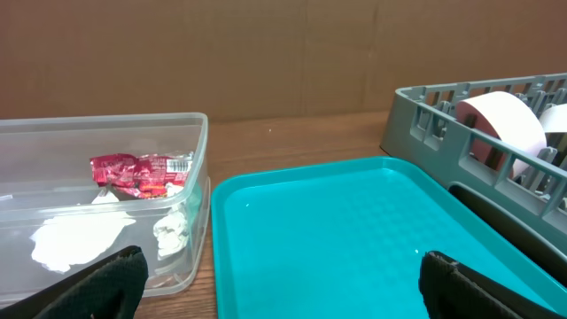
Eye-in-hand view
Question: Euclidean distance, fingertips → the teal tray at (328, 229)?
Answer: 9.9 in in a straight line.

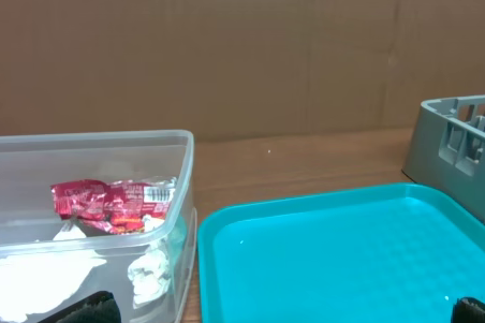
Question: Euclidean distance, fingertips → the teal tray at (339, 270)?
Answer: 9.9 in in a straight line.

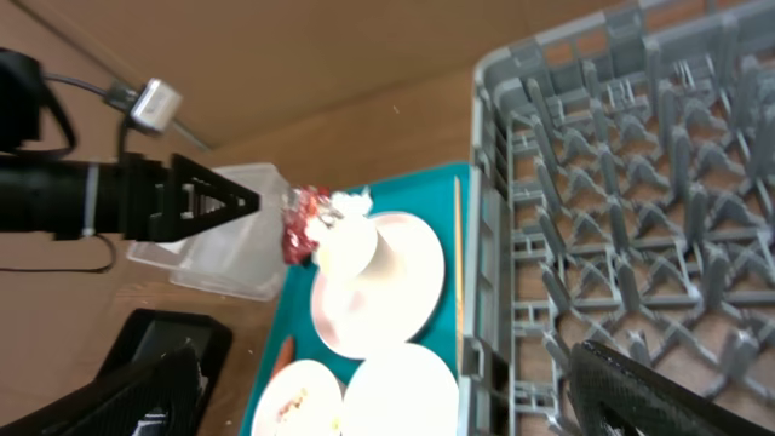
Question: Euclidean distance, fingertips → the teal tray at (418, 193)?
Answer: 17.7 in in a straight line.

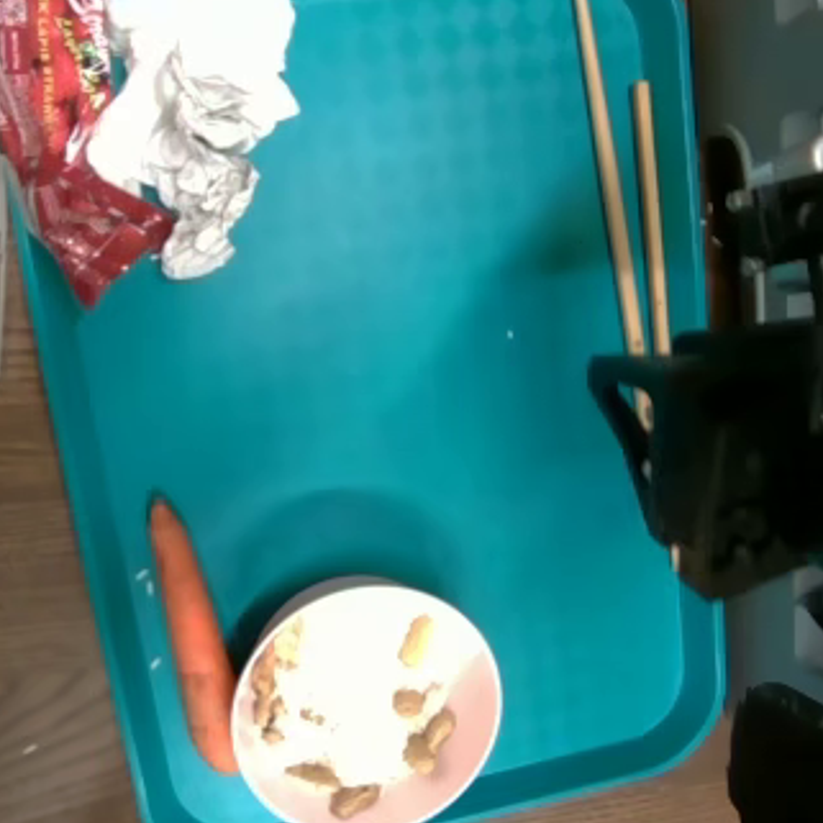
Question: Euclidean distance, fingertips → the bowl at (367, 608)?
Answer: 11.9 in in a straight line.

